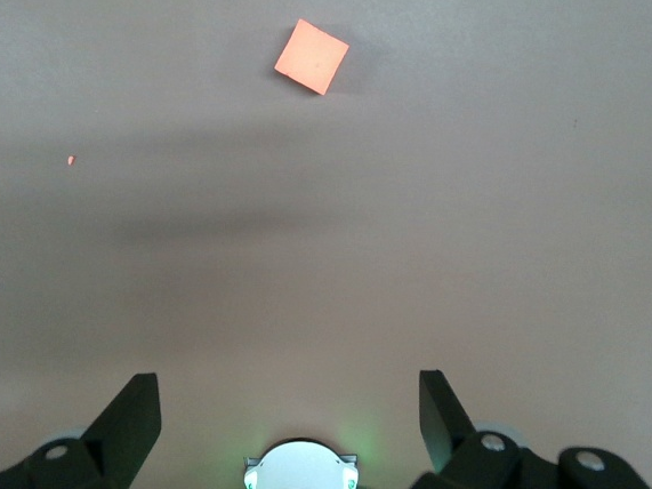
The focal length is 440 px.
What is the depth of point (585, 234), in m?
0.599
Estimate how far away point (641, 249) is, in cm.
60.5
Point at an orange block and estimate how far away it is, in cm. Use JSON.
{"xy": [312, 55], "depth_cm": 48.1}
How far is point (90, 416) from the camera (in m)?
0.696
